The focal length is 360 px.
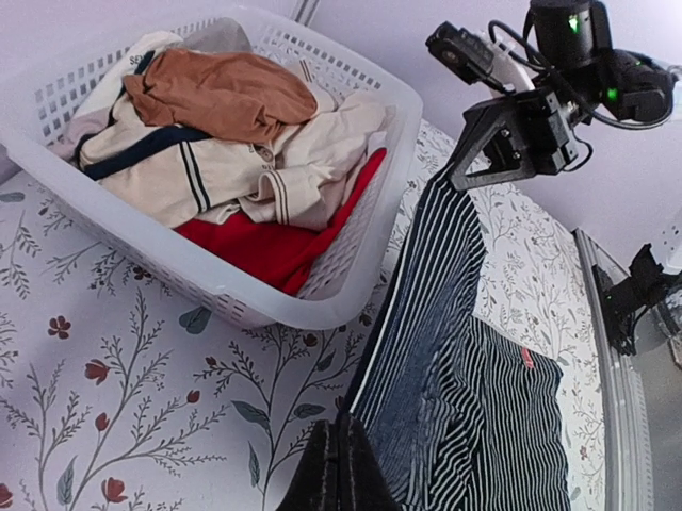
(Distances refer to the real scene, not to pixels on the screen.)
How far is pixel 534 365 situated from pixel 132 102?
46.4 cm

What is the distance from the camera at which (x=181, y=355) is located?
0.711 ft

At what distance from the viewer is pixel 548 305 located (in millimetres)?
446

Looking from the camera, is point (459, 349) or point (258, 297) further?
point (459, 349)

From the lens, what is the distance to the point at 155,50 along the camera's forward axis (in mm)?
257

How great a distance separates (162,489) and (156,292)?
13.3 centimetres

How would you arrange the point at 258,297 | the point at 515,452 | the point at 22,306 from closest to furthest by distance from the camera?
the point at 258,297, the point at 22,306, the point at 515,452

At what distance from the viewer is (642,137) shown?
0.524 metres

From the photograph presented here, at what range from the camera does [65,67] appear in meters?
0.185

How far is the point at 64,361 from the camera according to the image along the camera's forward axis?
0.175m

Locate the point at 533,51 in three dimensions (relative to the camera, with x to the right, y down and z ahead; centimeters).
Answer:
(16.5, -16.8, 24.6)

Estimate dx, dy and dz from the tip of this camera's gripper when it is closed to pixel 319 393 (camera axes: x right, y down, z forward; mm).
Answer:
(-14, 50, 150)

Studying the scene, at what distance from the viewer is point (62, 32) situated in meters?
0.191

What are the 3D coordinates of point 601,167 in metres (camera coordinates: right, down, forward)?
(0.539, -0.169, 0.597)

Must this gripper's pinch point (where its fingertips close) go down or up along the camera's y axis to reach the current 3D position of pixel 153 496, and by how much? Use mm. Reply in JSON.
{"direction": "down", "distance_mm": 89}

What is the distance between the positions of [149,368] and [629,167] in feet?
2.785

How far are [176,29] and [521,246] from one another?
0.529m

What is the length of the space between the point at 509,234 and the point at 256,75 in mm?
416

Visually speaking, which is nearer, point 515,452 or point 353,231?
point 353,231

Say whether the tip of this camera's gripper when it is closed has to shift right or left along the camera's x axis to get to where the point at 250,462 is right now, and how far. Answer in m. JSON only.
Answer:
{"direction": "left", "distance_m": 0.054}

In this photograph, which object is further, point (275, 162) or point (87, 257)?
point (275, 162)

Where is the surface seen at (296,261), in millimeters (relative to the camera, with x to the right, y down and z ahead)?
(-28, 7, 244)

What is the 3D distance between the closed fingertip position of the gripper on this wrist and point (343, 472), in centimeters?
2.4

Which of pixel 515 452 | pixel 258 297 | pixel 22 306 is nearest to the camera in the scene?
pixel 258 297

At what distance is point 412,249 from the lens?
0.224 meters

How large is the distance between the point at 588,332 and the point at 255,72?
0.573 meters

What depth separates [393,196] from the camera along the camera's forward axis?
0.238m
